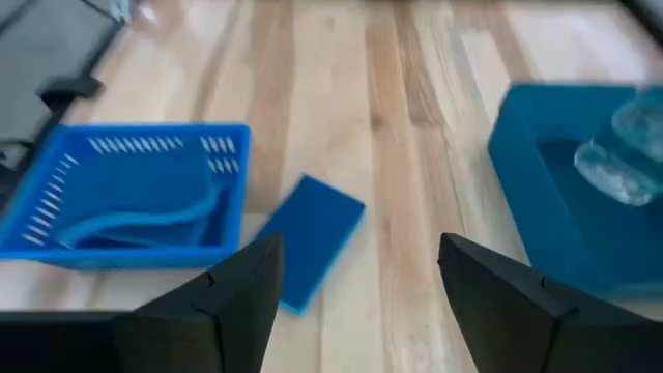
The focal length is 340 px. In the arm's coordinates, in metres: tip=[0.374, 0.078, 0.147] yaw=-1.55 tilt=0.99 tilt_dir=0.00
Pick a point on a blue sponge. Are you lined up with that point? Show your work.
Blue sponge: at (316, 217)
Where the gripper would land if lowered straight down: (340, 347)
Gap right in the image ~ -0.020 m
Gap up in the image ~ 0.099 m
Image right, in the arm's axes = (cos(yaw), sin(yaw)) = (cos(-1.55), sin(-1.55)) = (0.021, -1.000)
Image up, in the arm's axes = (-sin(yaw), cos(yaw)) = (1.000, 0.021)
Move = gap right * image right + gap up * image up = -0.020 * (0.021, -1.000) + 0.099 * (1.000, 0.021) = (0.099, 0.022) m
Target = tip + move = (0.374, 0.078) + (0.099, 0.022) = (0.473, 0.100) m
Length of the move = sqrt(0.099**2 + 0.022**2) = 0.101 m
Lined up (within 0.02 m)? 0.101 >= 0.02, so no
